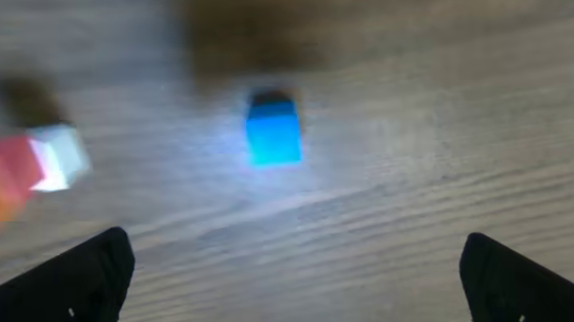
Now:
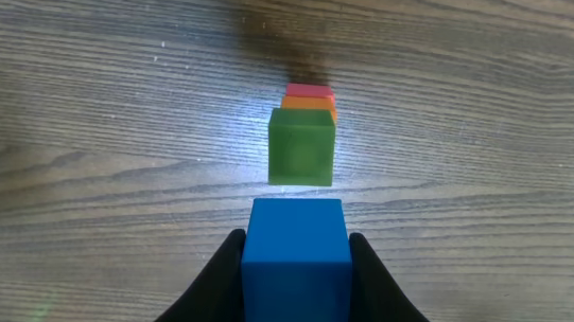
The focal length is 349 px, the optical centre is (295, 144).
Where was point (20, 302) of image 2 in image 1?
out of view
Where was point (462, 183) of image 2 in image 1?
[281, 200]
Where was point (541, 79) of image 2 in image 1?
[324, 61]
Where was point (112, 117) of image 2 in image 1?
out of view
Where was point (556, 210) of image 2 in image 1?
[407, 205]
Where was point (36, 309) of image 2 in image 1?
out of view
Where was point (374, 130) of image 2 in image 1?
[149, 165]
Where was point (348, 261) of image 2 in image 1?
on the gripper
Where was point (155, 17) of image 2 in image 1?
out of view
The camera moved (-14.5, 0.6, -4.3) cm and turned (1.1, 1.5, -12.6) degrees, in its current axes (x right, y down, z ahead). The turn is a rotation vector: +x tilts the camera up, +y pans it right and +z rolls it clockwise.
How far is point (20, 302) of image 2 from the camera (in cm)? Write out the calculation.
Match in image 1: out of view, so can't triangulate
Depth ≈ 28.9 cm
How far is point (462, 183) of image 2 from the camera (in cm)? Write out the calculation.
Match in image 1: (281, 200)
Lens distortion: small
Corrected for the turn = (281, 200) rotated by (-1.1, -1.5, 12.6) degrees = (259, 202)
Parallax in x = 259 − 462 = -203 px
Pixels from centre = 259 − 295 = -36 px
Depth = (focal length × move right − pixels from centre × move ahead) ÷ parallax = (349 × (-14.5) − (-36) × (-4.3)) ÷ (-203) = (-5060.5 − 154.8) ÷ (-203) = -5215.3 ÷ (-203) = 25.7 cm
